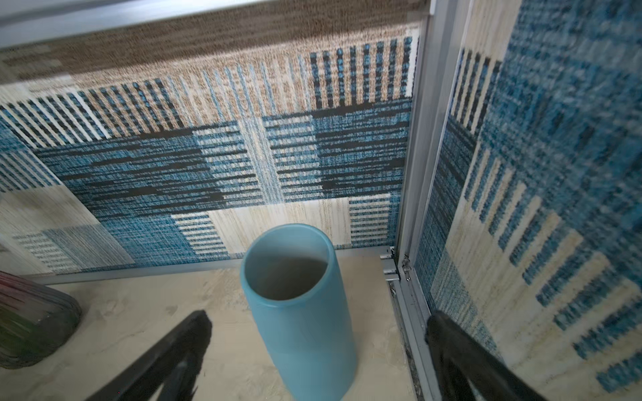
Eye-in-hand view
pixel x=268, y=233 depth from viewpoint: 18.9 cm.
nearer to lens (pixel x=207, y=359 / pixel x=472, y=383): Pixel x=472, y=383.
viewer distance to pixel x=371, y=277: 38.7 cm.
